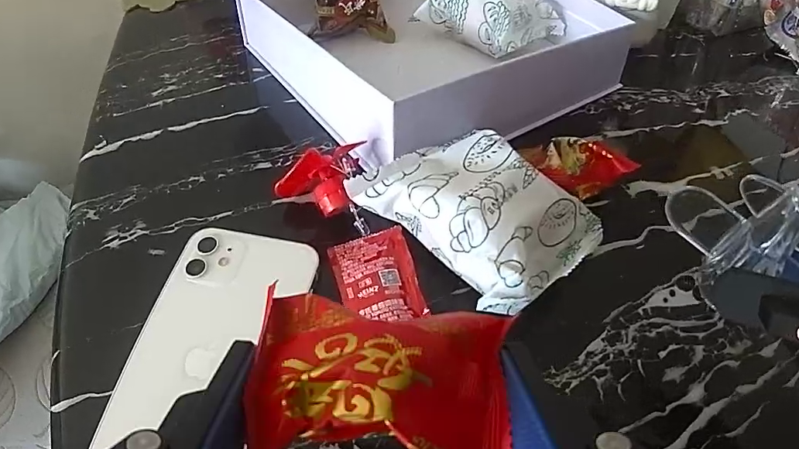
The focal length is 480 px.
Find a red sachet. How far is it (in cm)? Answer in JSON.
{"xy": [581, 168], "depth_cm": 24.7}
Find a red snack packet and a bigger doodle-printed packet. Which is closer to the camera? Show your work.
Red snack packet: pixel (375, 272), depth ≈ 21.7 cm
Bigger doodle-printed packet: pixel (500, 224), depth ≈ 18.6 cm
Comparison: 18.6 < 21.7
Closer: bigger doodle-printed packet
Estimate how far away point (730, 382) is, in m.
0.176
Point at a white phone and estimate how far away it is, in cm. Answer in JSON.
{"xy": [211, 304], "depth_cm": 20.5}
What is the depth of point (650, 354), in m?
0.190
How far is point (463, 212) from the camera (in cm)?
18.9
